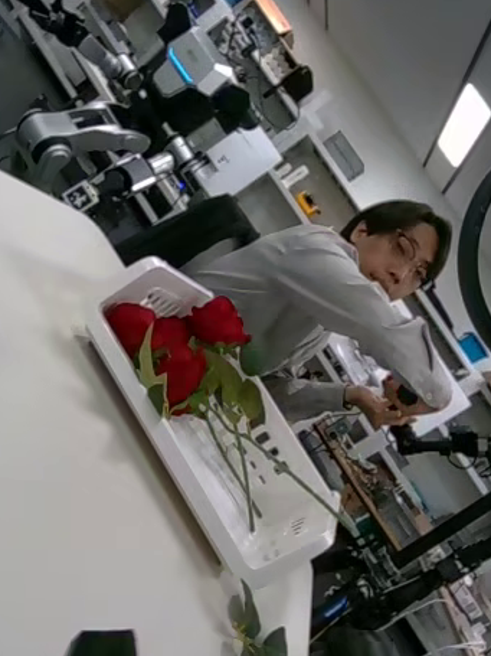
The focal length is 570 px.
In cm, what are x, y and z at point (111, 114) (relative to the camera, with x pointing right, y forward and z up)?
(-49.2, 210.6, 78.1)

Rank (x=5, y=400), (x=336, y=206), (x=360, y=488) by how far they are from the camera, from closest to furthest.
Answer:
(x=5, y=400), (x=360, y=488), (x=336, y=206)

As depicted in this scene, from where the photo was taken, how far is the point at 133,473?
542 millimetres

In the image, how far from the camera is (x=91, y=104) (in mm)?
2091

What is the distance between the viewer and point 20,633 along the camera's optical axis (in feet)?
0.974

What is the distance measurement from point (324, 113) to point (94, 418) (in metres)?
6.101

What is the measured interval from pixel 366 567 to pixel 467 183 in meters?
5.057

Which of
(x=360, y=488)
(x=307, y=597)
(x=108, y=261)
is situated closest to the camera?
(x=307, y=597)

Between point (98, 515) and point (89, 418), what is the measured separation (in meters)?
0.114

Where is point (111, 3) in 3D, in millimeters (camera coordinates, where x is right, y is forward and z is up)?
(-1466, 6322, 3540)

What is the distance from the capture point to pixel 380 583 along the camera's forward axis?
1127 millimetres

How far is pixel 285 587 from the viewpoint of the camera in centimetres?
75.0

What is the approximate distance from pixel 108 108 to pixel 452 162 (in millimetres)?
4117

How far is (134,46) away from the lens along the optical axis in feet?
20.760

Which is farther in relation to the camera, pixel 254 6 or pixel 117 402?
pixel 254 6

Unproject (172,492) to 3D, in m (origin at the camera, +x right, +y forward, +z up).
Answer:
(-0.080, 0.601, -0.179)

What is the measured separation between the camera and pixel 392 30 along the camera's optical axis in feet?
16.305

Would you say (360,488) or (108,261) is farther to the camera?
(360,488)

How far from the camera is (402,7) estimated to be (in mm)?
4619

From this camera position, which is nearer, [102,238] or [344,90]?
[102,238]

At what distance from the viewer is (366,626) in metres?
1.063

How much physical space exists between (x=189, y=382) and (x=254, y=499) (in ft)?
0.755

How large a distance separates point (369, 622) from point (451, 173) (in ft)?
17.269
